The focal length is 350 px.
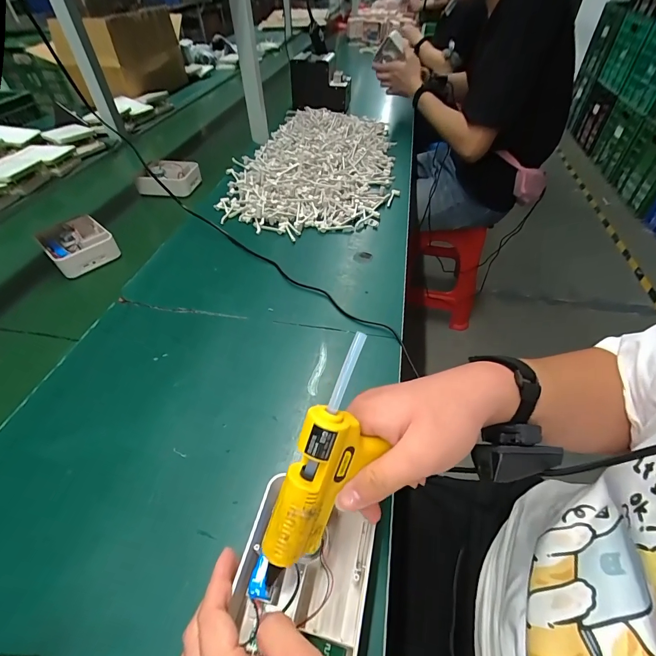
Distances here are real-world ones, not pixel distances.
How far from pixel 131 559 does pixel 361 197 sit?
0.688 m

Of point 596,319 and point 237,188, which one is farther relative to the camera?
point 596,319

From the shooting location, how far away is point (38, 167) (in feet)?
2.694

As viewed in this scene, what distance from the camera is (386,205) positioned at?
0.744 m

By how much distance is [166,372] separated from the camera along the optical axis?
446 mm

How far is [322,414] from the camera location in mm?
230

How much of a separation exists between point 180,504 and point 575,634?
35.2 cm

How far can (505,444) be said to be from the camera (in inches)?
10.75

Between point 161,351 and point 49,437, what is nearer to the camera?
point 49,437

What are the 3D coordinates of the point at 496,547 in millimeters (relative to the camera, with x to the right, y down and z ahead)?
(198, 257, 409)

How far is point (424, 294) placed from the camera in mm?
1412

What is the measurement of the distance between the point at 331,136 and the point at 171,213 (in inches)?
18.97

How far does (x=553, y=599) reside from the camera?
0.299m

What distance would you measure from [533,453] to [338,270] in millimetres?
398

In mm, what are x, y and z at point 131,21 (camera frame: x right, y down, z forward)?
(-684, -1068, 1215)

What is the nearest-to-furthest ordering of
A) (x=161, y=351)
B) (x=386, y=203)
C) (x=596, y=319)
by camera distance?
(x=161, y=351) → (x=386, y=203) → (x=596, y=319)

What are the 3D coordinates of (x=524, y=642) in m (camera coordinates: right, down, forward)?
(0.165, 0.264, 0.293)

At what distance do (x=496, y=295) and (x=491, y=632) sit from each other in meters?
1.469

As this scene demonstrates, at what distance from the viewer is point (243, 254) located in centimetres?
61.3

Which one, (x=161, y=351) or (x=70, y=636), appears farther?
(x=161, y=351)

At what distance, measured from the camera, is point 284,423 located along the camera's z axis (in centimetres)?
39.9

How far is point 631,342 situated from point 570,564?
0.211m

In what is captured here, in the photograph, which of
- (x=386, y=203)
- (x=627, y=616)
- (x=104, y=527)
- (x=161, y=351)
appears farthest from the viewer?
(x=386, y=203)
